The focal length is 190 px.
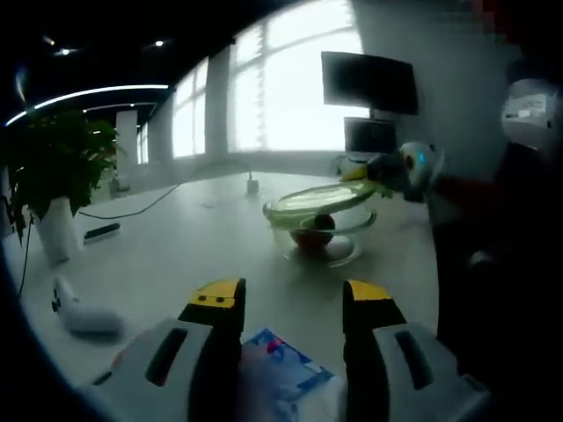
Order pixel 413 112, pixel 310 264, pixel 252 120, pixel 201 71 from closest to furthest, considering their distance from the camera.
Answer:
pixel 310 264
pixel 413 112
pixel 252 120
pixel 201 71

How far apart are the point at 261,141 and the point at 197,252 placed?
192.4 centimetres

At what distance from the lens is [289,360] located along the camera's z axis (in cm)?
7.1

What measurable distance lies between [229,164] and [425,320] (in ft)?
8.45

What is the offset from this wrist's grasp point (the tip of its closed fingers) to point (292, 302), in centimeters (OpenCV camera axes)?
(0.8, 5.9, 6.1)

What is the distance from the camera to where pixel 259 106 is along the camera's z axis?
1946mm

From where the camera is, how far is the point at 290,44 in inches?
59.44

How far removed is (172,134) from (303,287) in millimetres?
4564

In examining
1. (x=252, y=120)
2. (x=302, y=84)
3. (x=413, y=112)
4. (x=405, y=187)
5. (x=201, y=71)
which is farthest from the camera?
(x=201, y=71)

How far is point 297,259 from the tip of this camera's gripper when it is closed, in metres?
0.15

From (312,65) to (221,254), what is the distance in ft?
6.24

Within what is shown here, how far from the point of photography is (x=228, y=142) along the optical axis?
237.0 cm

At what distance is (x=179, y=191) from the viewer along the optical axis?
0.85 m

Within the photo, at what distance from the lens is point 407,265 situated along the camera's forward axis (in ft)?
0.75

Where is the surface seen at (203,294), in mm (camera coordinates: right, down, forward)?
(-44, 48, 82)

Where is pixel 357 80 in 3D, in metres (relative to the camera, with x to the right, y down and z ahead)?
(0.436, -0.773, 0.914)

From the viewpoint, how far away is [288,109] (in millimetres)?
1745

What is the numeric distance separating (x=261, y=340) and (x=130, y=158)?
5511 millimetres

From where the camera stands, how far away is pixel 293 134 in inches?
70.15

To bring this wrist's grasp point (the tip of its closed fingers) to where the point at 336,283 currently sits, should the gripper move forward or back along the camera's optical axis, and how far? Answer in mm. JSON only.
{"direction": "forward", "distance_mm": 91}

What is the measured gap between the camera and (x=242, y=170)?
90.63 inches

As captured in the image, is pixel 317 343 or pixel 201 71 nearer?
pixel 317 343

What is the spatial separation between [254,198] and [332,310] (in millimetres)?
542

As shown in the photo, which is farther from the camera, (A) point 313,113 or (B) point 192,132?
(B) point 192,132

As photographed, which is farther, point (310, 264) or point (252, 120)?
point (252, 120)

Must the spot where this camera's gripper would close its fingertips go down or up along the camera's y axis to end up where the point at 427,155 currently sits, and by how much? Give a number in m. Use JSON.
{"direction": "up", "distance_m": 0.128}

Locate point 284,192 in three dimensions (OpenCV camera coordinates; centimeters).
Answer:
(-1.3, -4.5, 74.9)
